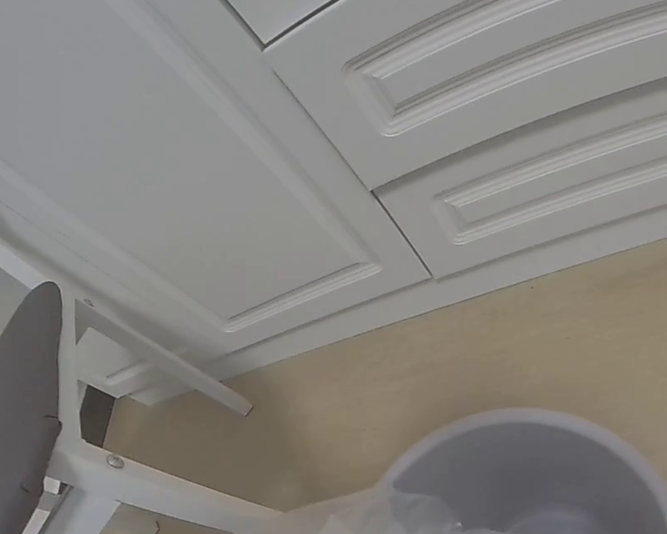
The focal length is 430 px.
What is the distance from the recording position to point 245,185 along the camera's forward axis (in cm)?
50.2

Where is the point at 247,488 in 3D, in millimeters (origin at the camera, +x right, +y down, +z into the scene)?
(-153, 369, 669)

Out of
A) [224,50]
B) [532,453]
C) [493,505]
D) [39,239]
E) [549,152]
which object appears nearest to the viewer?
[532,453]

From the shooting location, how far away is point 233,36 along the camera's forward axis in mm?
378

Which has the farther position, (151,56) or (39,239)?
(39,239)

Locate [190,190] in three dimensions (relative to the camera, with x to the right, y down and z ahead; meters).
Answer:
(-0.166, -0.093, 0.509)

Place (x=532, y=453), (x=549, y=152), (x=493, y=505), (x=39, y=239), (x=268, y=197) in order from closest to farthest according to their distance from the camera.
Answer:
(x=532, y=453)
(x=493, y=505)
(x=549, y=152)
(x=268, y=197)
(x=39, y=239)

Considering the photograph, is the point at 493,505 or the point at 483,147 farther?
the point at 483,147

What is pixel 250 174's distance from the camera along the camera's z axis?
49.2 centimetres

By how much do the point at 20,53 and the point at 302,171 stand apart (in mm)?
320

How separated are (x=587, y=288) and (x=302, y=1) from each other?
48.2 cm

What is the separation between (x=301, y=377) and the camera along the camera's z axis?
75.5cm

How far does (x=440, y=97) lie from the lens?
0.400 m

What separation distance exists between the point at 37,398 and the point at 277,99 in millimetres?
331

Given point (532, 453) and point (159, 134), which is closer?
point (532, 453)

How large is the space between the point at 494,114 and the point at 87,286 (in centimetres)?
61.2

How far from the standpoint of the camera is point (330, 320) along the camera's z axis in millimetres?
701

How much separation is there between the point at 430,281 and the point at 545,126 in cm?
27.4

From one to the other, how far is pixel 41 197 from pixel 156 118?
21.1 cm

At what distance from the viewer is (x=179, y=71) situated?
1.319 feet

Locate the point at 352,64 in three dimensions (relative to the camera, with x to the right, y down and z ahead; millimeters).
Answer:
(15, -181, 382)

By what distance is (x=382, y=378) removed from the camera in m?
0.649

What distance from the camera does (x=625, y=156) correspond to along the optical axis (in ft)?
1.387
